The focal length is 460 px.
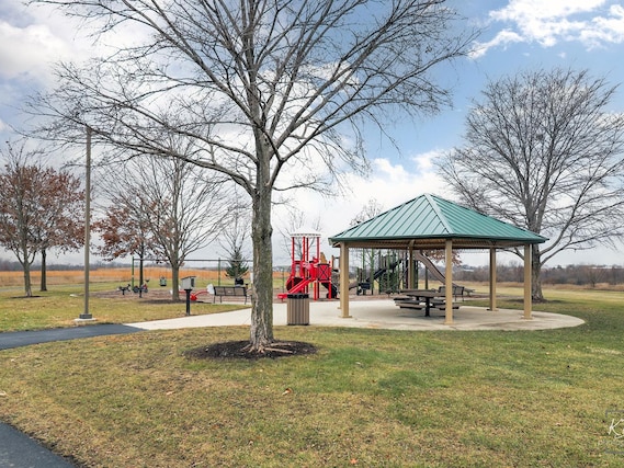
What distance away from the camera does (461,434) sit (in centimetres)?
453

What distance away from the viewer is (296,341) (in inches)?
368

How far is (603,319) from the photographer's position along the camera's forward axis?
15340 mm

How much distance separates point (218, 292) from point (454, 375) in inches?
585

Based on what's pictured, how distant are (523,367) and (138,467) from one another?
603 centimetres

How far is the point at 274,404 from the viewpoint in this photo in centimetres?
547

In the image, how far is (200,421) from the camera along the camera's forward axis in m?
5.04

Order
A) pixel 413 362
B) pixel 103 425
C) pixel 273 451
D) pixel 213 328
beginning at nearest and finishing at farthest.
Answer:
pixel 273 451 < pixel 103 425 < pixel 413 362 < pixel 213 328

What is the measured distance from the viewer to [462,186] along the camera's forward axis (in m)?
24.3

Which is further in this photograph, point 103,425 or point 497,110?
point 497,110

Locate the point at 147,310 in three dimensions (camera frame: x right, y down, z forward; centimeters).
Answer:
(-611, 286, 1727)

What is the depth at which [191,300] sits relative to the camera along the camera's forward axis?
21.5m

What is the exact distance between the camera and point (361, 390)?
19.5ft

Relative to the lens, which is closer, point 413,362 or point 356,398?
point 356,398

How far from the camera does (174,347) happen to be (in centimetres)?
894

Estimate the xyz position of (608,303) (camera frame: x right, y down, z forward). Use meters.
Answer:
(15.92, 3.72, 24.27)

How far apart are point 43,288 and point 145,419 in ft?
94.8

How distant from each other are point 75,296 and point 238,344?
18429 millimetres

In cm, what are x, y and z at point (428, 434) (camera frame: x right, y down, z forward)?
(116, 200, 454)

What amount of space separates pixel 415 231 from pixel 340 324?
3.48 meters

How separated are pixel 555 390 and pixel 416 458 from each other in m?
3.16

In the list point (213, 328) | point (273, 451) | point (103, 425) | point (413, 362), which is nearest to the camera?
point (273, 451)

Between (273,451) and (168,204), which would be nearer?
(273,451)
